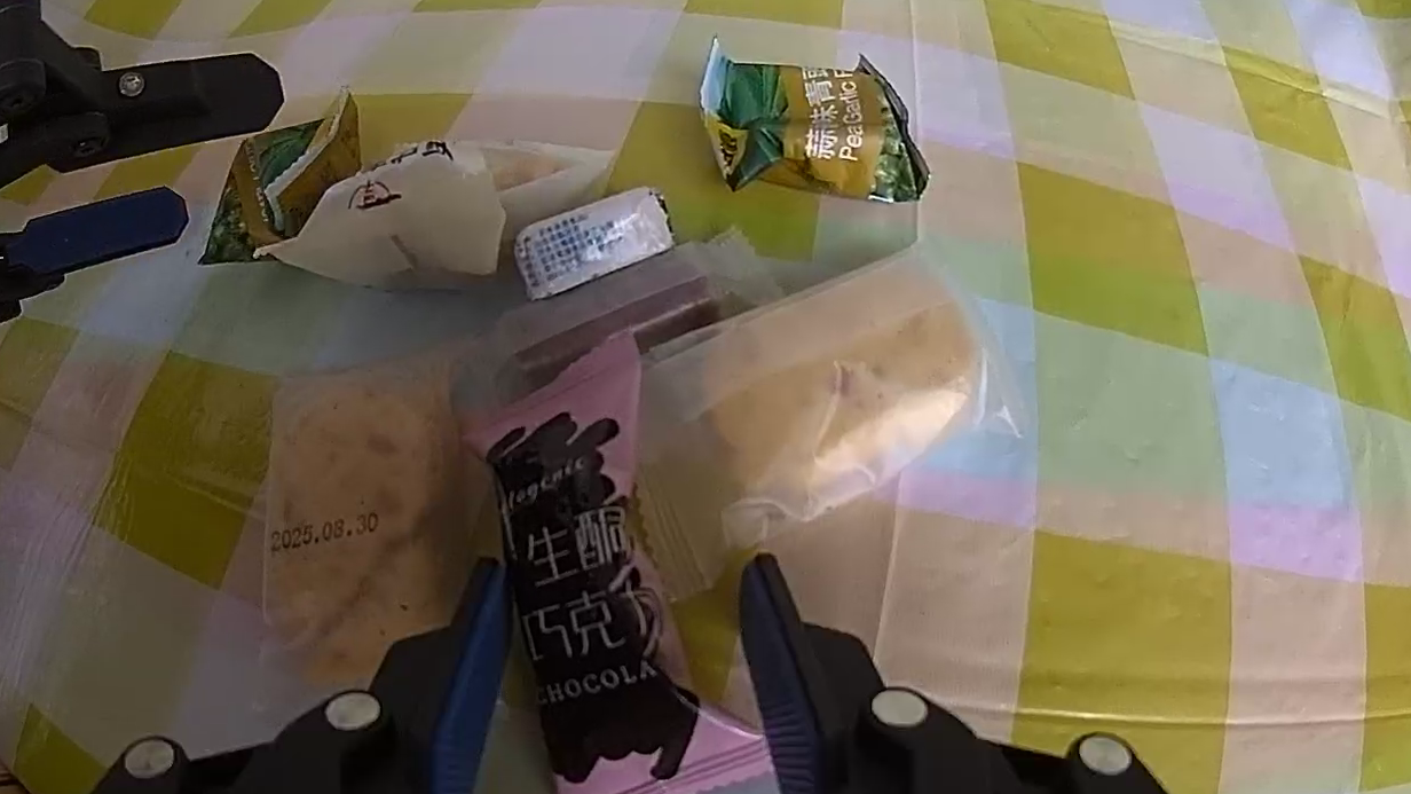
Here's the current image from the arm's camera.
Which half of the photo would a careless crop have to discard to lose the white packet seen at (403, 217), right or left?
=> left
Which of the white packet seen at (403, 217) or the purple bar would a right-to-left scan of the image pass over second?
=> the white packet
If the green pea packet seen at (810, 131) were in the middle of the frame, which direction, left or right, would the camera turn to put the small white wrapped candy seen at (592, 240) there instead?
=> left
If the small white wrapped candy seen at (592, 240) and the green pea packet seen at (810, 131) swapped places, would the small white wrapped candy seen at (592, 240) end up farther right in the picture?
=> yes
